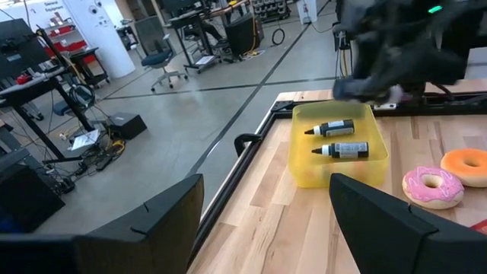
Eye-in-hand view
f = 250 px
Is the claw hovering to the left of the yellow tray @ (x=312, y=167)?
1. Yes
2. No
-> 1
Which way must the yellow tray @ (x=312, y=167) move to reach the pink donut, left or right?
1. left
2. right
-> 2
